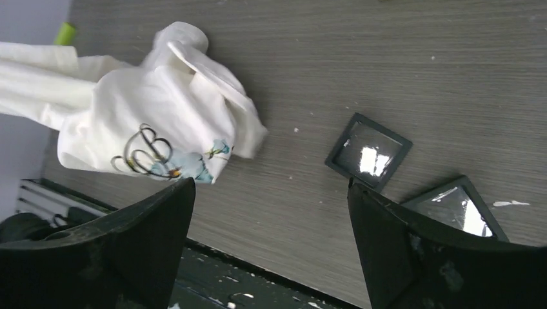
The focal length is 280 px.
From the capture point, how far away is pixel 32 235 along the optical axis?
0.389 metres

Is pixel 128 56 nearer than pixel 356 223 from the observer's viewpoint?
No

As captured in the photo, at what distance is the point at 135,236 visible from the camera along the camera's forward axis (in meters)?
0.087

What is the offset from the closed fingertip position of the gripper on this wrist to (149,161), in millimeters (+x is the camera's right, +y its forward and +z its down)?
(-120, 123, -11)

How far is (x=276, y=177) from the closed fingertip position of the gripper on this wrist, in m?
0.220

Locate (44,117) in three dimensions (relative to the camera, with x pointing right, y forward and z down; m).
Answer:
(-0.239, 0.286, -0.040)

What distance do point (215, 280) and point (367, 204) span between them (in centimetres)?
35.0

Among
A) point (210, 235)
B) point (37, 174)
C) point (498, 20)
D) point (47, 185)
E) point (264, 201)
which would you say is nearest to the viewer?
point (498, 20)

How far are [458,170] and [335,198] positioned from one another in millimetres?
131

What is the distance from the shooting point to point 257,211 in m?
0.379

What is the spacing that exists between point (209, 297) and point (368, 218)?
0.365m

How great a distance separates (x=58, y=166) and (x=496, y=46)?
762 mm

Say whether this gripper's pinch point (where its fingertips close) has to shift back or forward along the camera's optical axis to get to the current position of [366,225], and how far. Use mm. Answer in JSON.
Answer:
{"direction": "back", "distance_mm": 32}

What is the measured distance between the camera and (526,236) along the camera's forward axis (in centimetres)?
25.8

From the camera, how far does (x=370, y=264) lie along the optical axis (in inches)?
4.45

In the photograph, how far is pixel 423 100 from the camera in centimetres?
29.9

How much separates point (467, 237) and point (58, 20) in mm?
819

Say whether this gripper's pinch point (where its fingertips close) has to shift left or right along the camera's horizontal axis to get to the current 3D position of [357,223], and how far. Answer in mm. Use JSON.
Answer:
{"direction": "right", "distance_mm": 42}

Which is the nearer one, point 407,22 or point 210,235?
point 407,22

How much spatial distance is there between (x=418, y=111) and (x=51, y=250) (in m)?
0.323

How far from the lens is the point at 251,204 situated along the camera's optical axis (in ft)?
1.258

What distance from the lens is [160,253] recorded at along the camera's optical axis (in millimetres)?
106

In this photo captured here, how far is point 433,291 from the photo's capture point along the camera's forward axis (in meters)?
0.069

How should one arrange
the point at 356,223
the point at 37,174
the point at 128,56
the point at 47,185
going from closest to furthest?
the point at 356,223 → the point at 128,56 → the point at 47,185 → the point at 37,174

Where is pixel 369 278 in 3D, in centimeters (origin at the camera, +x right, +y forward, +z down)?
(3.9, 11.4, 5.1)

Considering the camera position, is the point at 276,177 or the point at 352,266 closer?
the point at 352,266

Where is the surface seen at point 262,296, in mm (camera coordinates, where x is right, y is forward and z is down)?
(-17, 369, 188)
